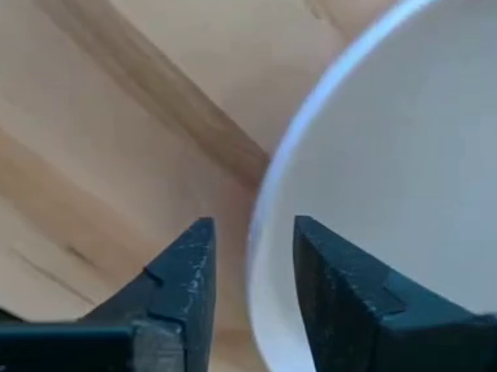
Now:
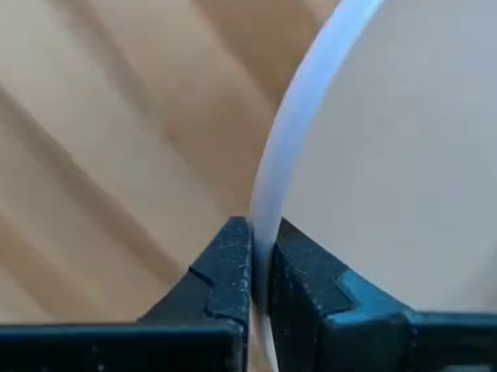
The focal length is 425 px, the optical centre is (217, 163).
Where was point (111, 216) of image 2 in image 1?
[182, 94]
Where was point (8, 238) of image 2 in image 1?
[12, 143]
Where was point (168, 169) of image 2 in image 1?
[278, 1]
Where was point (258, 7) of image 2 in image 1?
out of view
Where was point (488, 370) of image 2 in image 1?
on the gripper
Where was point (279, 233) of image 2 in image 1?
on the gripper
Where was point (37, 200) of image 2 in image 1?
[53, 72]
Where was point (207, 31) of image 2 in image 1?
out of view
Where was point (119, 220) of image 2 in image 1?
[196, 100]
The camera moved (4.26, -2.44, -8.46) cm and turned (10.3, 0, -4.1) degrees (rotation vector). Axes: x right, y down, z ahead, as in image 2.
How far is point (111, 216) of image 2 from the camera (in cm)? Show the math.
Match in image 1: (182, 94)
Lens distortion: small
With the camera's turn undone = (182, 94) rotated by (-10.3, 0, 4.1) degrees = (185, 169)
Parallax in x = 185 − 111 = 74 px
Pixels from centre = 185 − 217 = -32 px
Depth = (focal length × move right − pixels from centre × move ahead) / parallax = (425 × 4.26 − (-32) × (-8.46)) / 74 = (1810.5 − 270.72) / 74 = 1539.78 / 74 = 20.8 cm
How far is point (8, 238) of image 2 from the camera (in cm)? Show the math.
Match in image 1: (12, 143)
Lens distortion: small
With the camera's turn undone = (12, 143) rotated by (-10.3, 0, 4.1) degrees = (10, 205)
Parallax in y = 205 − 238 = -33 px
Pixels from centre = 205 − 163 = 42 px
Depth = (focal length × move down − pixels from centre × move ahead) / parallax = (425 × (-2.44) − 42 × (-8.46)) / (-33) = (-1037 − (-355.32)) / (-33) = -681.68 / (-33) = 20.7 cm
